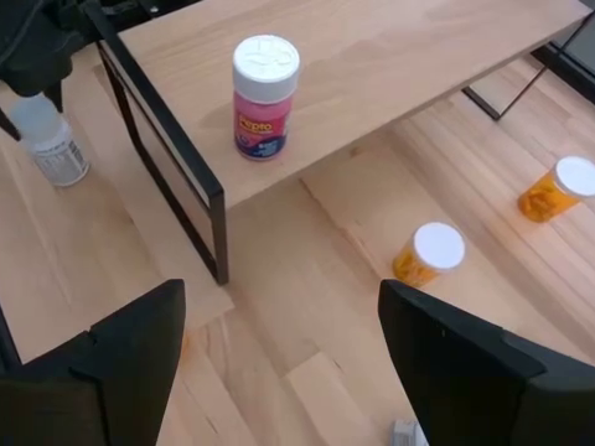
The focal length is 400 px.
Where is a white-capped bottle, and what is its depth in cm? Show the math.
Pixel: (37, 119)
Endpoints: (30, 152), (69, 126)
Span in pixels = sqrt((69 - 30)**2 + (152 - 126)**2) = 47 px
Physical span ~ 4.5 cm
Distance from the camera = focal length * physical span / span in pixels = 400 * 4.5 / 47 = 38.3 cm
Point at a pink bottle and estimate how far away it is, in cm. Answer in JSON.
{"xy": [267, 55], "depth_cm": 23.1}
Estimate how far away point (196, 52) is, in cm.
33.6
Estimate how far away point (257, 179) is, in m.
0.284
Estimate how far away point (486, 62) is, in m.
0.339
